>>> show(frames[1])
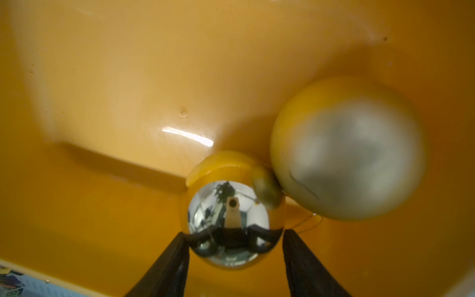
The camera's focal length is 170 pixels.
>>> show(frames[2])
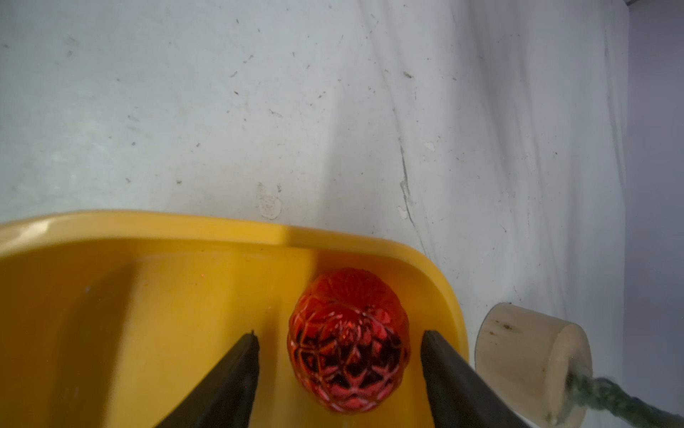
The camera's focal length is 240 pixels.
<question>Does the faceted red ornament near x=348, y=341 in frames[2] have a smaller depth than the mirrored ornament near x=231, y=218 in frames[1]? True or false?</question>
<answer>False.</answer>
